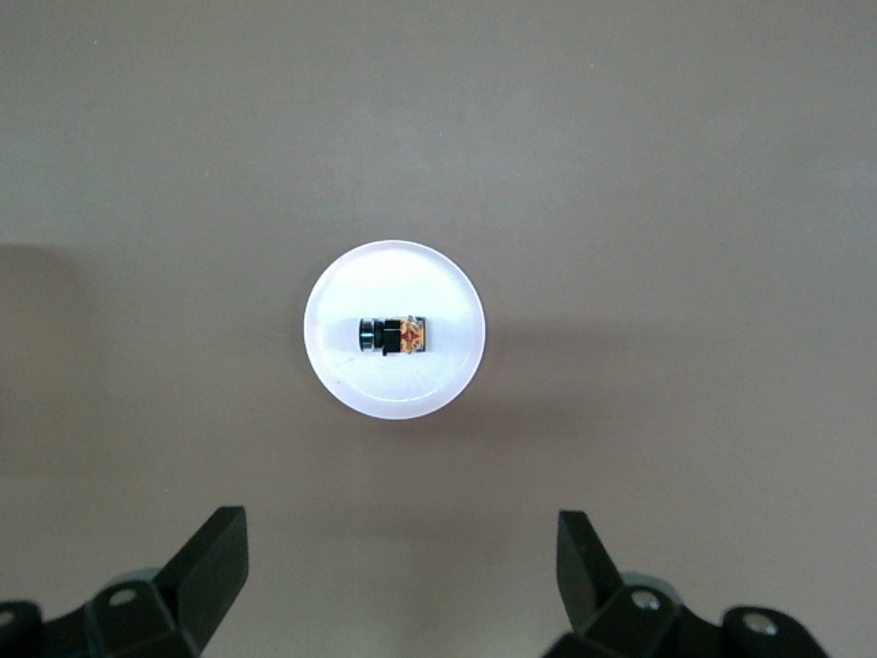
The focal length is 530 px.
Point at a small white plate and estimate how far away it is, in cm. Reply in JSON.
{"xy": [391, 277], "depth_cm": 54.0}
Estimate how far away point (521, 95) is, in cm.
51.7
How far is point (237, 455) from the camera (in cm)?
58.1
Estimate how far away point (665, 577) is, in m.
0.591
